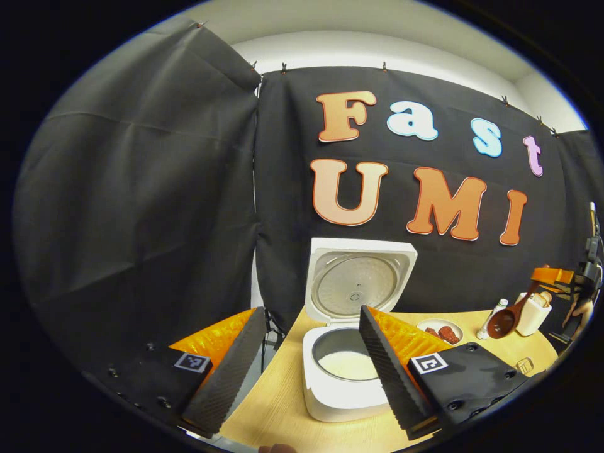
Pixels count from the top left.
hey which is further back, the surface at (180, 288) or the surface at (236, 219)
The surface at (236, 219).
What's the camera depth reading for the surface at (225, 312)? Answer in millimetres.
788 mm.
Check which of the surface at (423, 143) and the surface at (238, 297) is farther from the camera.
The surface at (238, 297).
